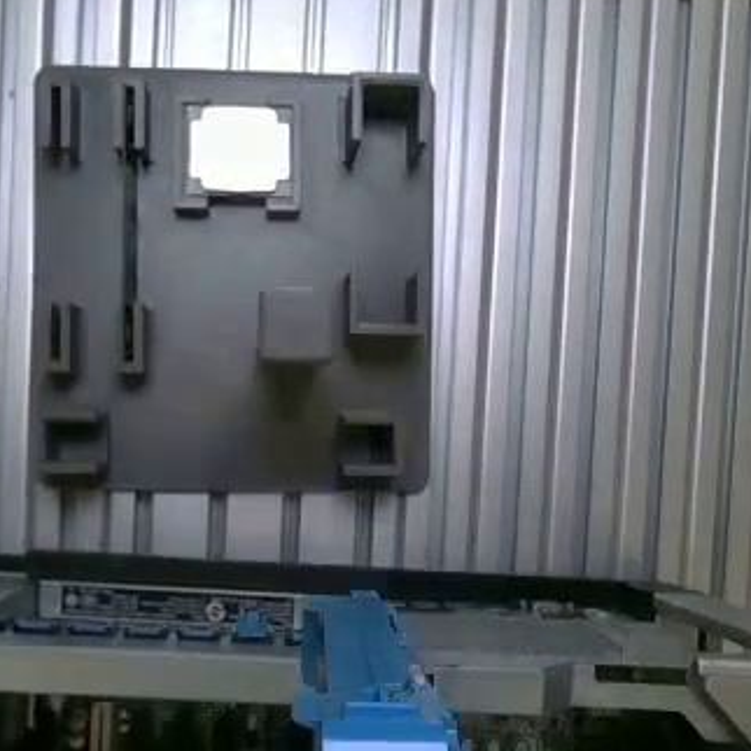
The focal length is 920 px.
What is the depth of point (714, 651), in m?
0.380
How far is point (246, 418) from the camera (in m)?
0.480
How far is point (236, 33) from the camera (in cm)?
47.7
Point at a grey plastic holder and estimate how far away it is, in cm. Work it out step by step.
Pixel: (232, 234)
Edge pixels: (229, 492), (235, 74)
Span in pixels = √((235 − 229)² + (492 − 74)²) = 418 px
Physical span ≈ 21.4 cm
Depth = focal length × physical span / span in pixels = 920 × 21.4 / 418 = 47.1 cm
